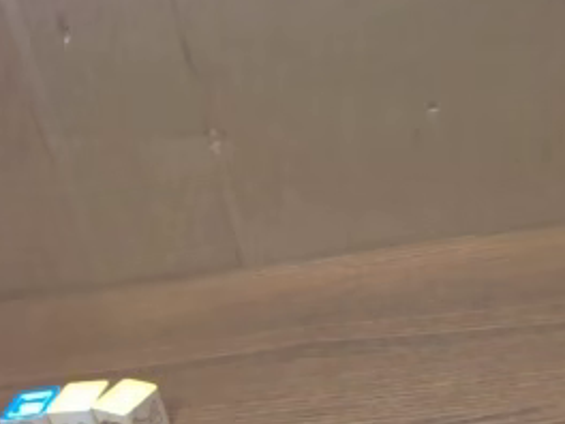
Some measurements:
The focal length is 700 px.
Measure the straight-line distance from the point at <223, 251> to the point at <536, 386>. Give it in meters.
0.338
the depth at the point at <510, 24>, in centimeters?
53.9
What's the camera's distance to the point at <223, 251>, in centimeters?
65.7
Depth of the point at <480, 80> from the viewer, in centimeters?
55.8
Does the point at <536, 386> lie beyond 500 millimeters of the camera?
No.
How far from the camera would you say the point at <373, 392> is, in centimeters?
43.0
